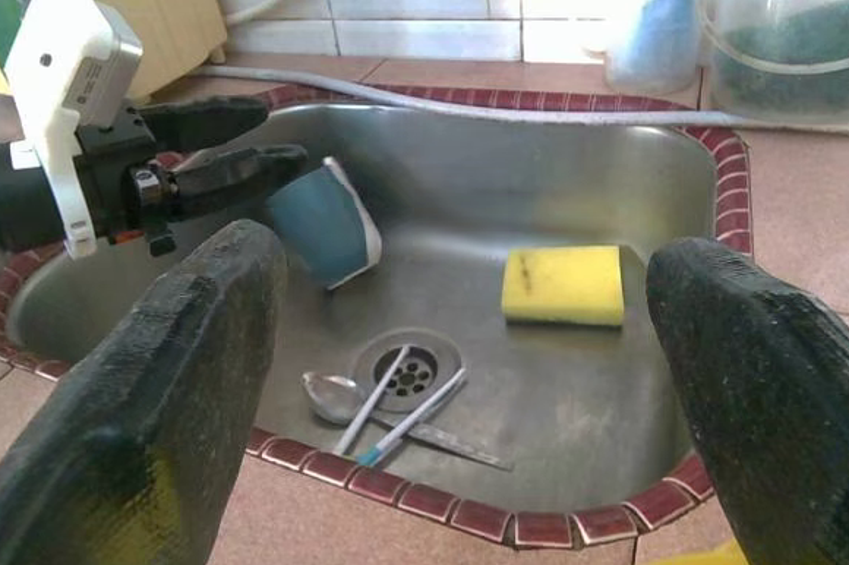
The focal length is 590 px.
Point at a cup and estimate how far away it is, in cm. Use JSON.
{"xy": [325, 223], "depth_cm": 46.4}
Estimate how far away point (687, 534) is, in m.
0.185
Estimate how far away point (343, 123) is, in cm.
53.6
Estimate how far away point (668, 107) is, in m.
0.424
